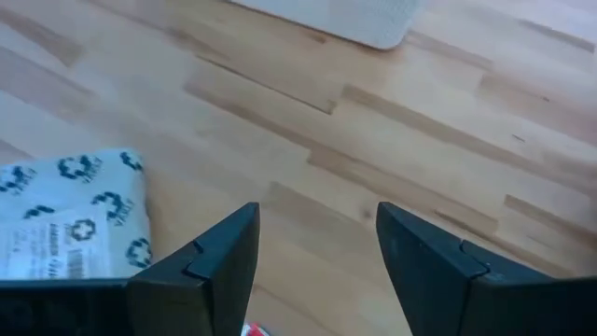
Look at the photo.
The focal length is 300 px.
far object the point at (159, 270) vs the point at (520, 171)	the point at (520, 171)
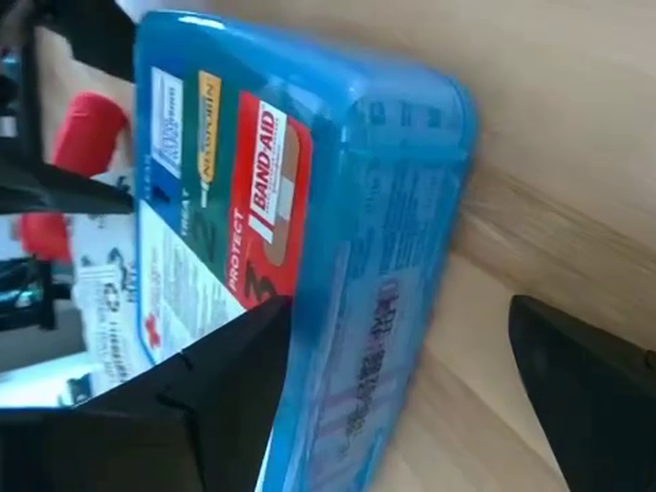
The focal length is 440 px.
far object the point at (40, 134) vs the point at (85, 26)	the point at (40, 134)
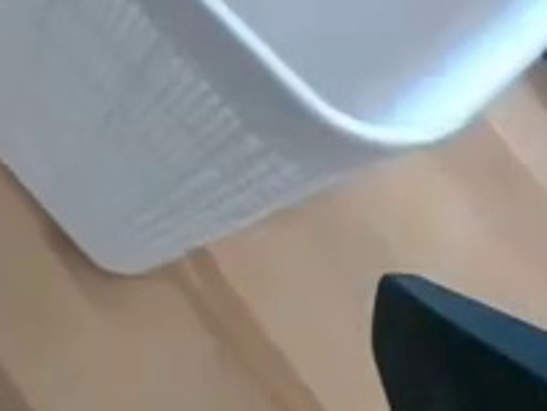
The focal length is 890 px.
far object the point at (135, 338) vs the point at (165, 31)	the point at (135, 338)
